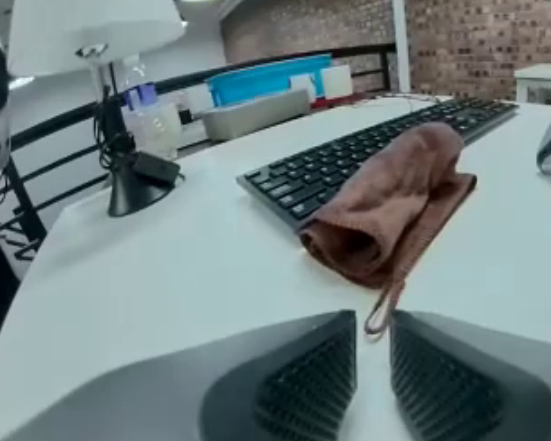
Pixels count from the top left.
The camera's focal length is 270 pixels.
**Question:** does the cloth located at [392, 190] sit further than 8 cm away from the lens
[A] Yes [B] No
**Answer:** A

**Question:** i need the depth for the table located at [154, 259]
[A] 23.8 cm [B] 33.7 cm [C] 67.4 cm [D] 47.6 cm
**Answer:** A

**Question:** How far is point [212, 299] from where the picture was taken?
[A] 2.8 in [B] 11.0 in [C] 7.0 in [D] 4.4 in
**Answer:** C

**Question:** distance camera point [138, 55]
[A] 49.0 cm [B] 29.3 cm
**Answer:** A

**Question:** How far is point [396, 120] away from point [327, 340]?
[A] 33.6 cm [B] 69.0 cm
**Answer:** A

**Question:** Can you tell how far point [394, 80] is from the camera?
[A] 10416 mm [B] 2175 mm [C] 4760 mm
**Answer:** B

